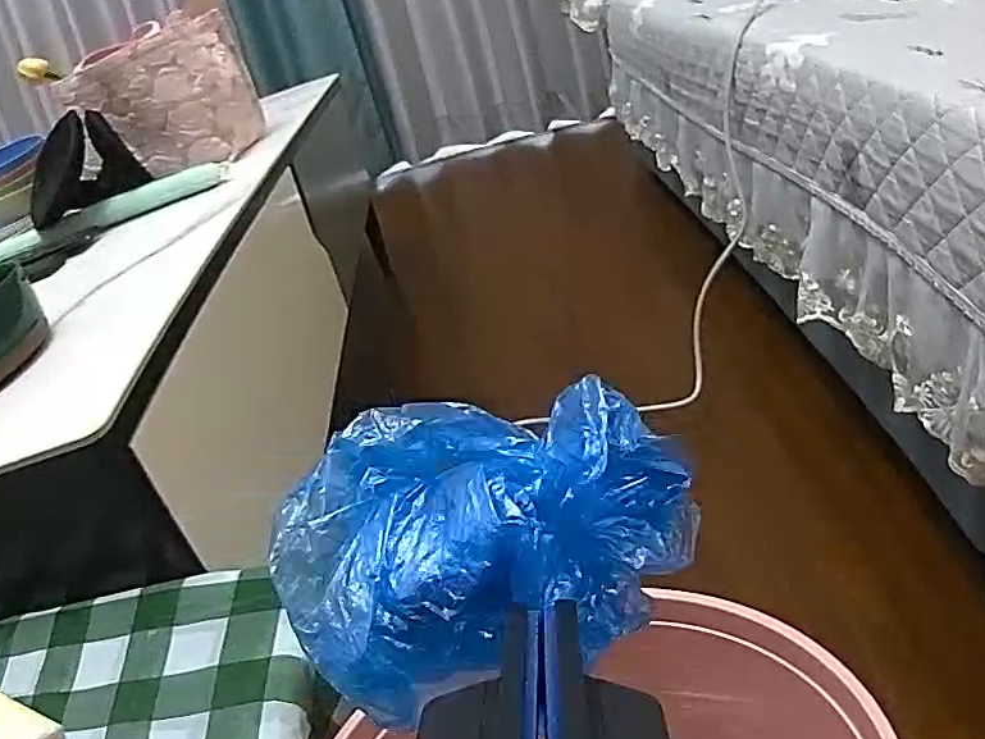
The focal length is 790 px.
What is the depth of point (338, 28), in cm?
182.0
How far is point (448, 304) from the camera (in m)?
1.311
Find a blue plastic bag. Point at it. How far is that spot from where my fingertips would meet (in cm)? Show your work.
Where the fingertips would meet: pixel (543, 656), depth ≈ 12.9 cm
Blue plastic bag: pixel (434, 514), depth ≈ 12.7 cm
Ahead = object depth − fingertip depth = 12.7 − 12.9 = -0.2 cm
Right of the fingertips ≈ -1.8 cm
Down from the fingertips ≈ -2.4 cm
Straight-line distance = √(ahead² + right² + down²) = √((-0.2)² + (-1.8)² + (-2.4)²) = 3.0 cm
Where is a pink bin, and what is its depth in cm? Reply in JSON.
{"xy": [762, 705], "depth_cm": 34.1}
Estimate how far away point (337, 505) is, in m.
0.138
